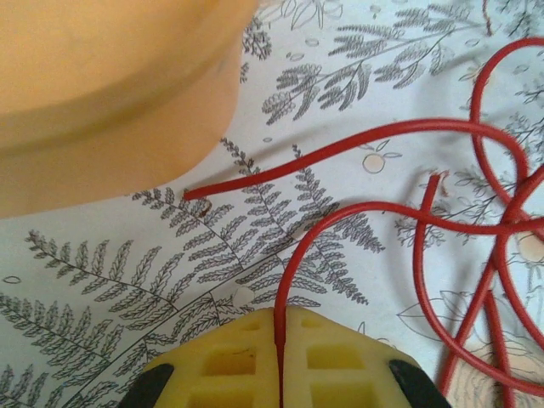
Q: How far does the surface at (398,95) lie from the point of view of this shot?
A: I'd say 13.3cm.
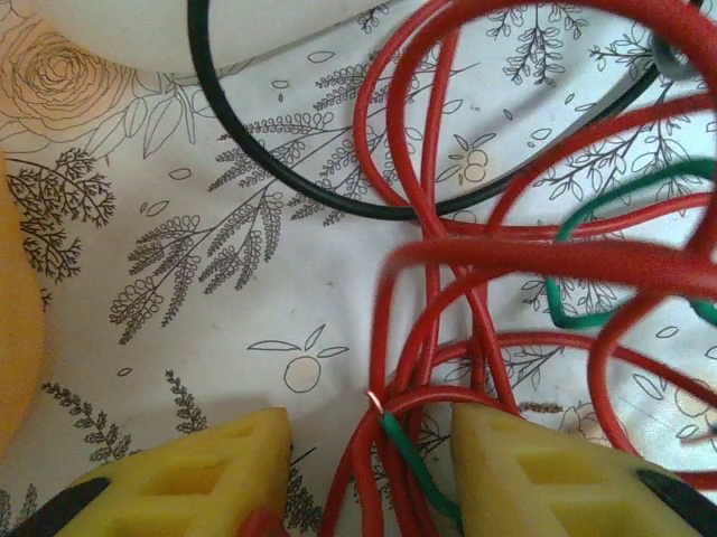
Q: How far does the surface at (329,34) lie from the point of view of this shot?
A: I'd say 11.6cm.
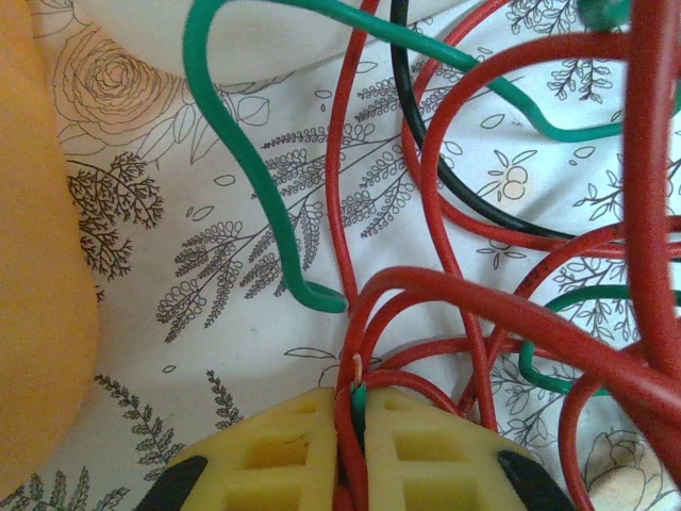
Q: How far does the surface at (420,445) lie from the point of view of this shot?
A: I'd say 7.3cm.
